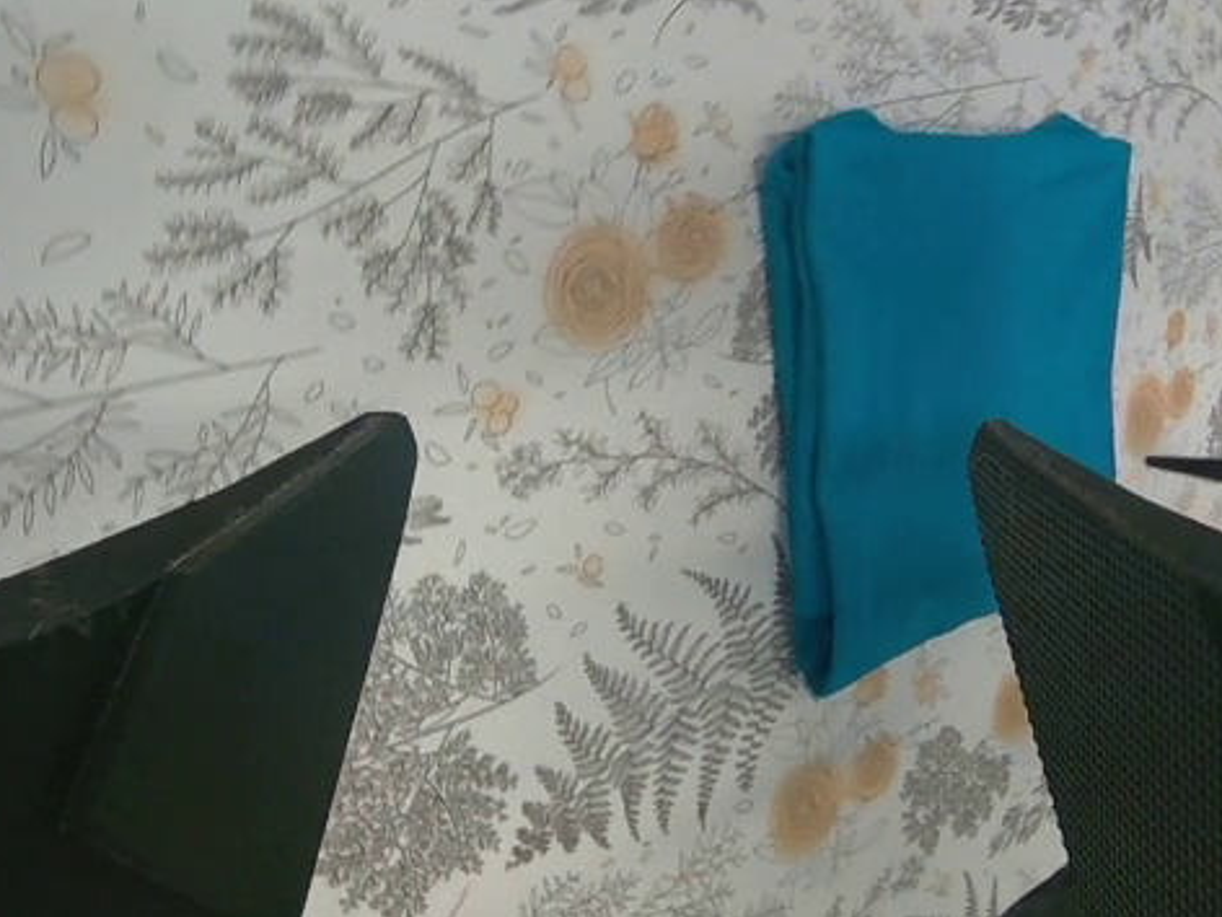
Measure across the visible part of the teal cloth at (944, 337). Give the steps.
True span ≈ 20.8 cm
Endpoints: (944, 135), (944, 630)
Span in the image = 630 − 135 = 495 px
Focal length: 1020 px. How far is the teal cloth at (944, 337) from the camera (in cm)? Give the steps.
Distance from the camera = focal length × true span ÷ span in the image = 1020 × 20.8 ÷ 495 = 42.9 cm
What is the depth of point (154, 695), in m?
0.08
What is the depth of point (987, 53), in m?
0.45
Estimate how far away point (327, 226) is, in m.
0.28
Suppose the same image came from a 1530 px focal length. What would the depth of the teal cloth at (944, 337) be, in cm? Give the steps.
Distance from the camera = focal length × true span ÷ span in the image = 1530 × 20.8 ÷ 495 = 64.3 cm
